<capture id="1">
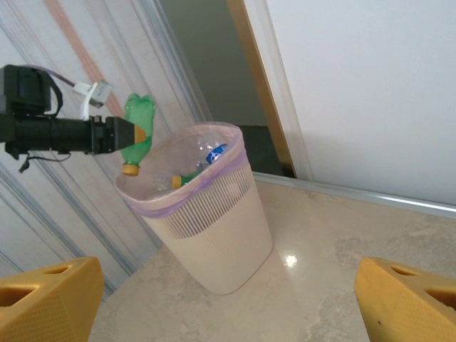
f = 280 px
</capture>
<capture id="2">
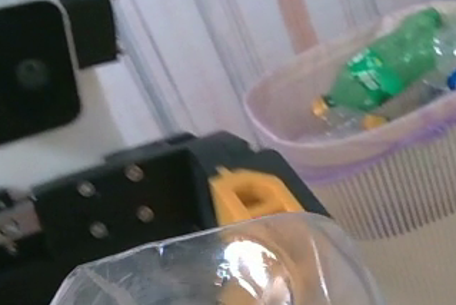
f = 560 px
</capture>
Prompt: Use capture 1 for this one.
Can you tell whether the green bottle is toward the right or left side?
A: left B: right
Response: A: left

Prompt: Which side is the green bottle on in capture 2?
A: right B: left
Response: A: right

